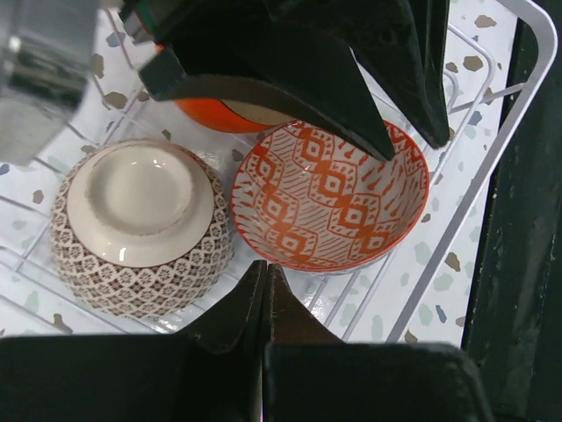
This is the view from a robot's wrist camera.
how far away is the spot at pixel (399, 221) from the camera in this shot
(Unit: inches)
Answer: ~8.0 in
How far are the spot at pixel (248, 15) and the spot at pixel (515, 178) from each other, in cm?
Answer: ~29.2 cm
